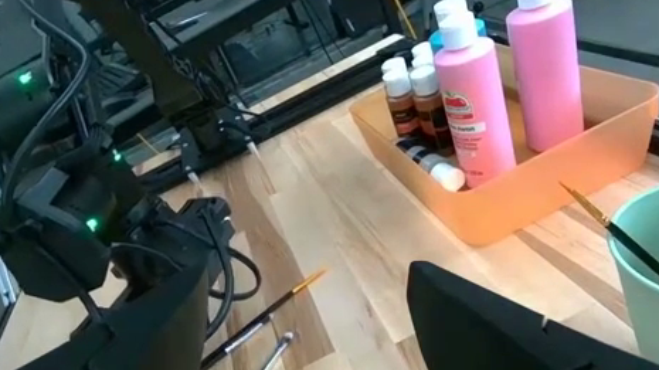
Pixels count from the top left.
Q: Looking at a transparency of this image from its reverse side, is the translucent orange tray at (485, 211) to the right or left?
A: left
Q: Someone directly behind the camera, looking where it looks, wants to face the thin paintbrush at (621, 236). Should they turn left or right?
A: right
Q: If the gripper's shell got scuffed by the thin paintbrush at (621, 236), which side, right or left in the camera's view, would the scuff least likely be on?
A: left
